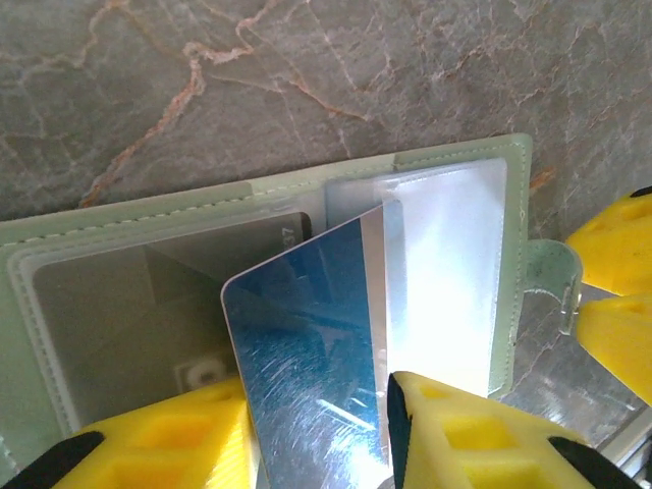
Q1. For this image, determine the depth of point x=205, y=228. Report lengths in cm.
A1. 8.9 cm

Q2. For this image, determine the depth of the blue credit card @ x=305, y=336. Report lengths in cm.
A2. 8.6 cm

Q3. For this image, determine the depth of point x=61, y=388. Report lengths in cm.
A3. 8.2 cm

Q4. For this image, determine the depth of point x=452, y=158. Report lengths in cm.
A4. 12.4 cm

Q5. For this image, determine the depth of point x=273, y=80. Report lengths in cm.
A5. 8.9 cm

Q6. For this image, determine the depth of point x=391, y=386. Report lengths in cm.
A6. 8.7 cm

